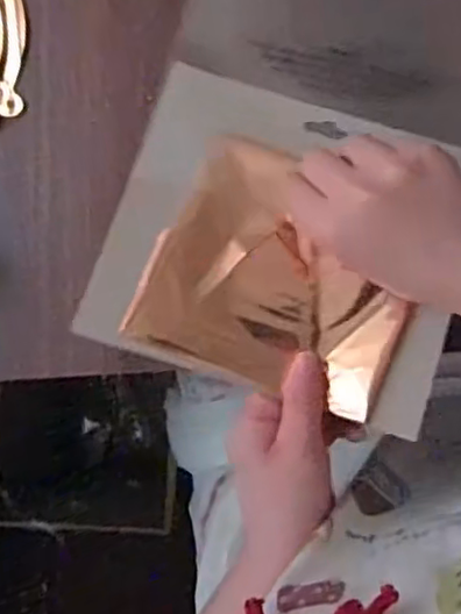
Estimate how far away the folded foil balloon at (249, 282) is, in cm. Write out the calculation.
Endpoints: (161, 233), (404, 330)
True size ≈ 14.4 cm
Size in pixels = sqrt((404 - 161)^2 + (330 - 233)^2) = 262 px
Focal length ≈ 730 px
Depth = focal length * true size / size in pixels = 730 * 14.4 / 262 = 40.1 cm
